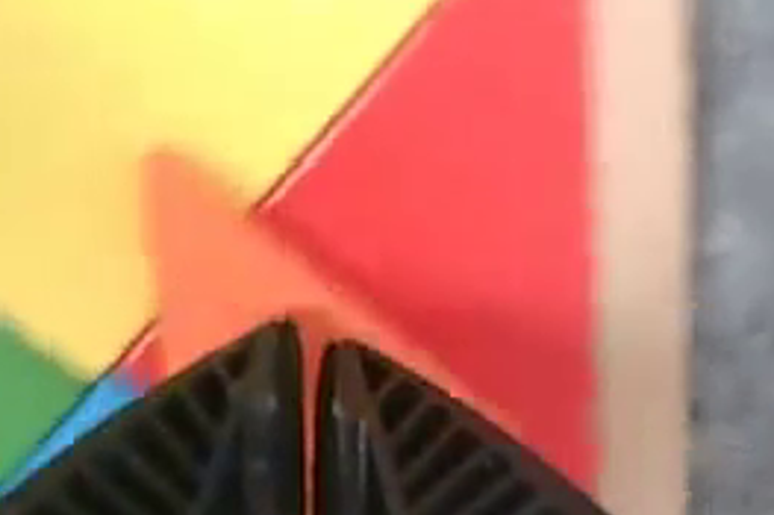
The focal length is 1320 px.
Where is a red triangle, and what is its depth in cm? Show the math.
Location: (442, 198)
Edge pixels: (283, 183), (586, 176)
Apparent size = sqrt((586 - 283)**2 + (183 - 176)**2) = 303 px
True size ~ 3.1 cm
Distance from the camera = focal length * true size / apparent size = 1320 * 3.1 / 303 = 13.5 cm
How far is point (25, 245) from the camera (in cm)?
12.9
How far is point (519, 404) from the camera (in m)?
0.142
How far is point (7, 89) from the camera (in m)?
0.125
